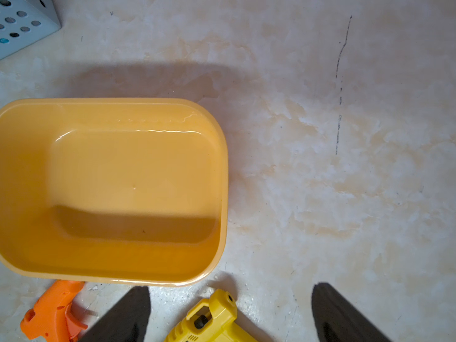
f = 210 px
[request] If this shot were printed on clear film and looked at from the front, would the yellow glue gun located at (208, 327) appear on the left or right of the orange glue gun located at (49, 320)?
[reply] right
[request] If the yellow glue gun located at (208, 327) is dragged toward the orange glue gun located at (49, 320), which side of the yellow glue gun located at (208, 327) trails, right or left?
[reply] right
